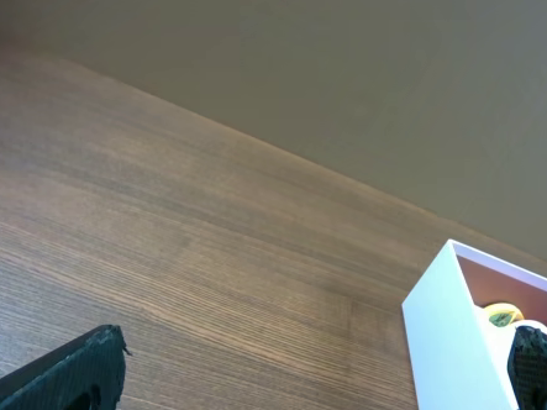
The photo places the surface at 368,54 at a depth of 0.529 m.
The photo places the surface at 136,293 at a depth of 0.310 m.
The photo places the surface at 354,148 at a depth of 0.598 m.
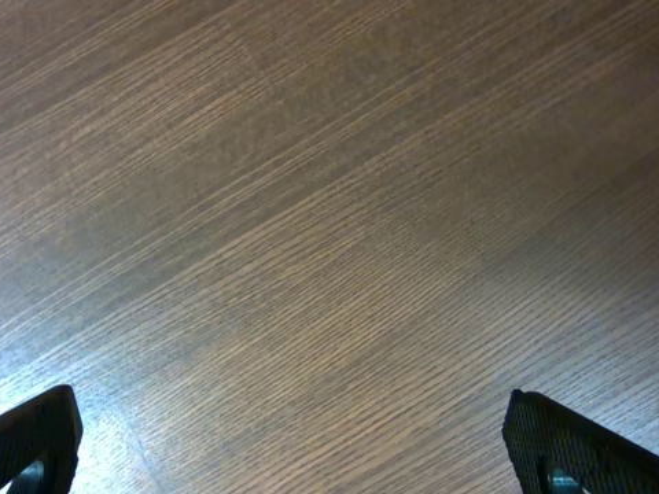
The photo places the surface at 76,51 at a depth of 0.250 m.
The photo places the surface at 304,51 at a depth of 0.253 m.
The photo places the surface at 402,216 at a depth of 0.246 m.
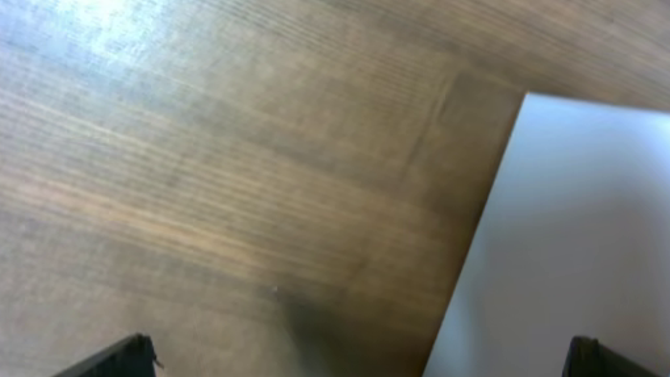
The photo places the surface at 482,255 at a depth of 0.159 m.
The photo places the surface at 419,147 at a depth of 0.155 m.
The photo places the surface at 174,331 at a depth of 0.168 m.
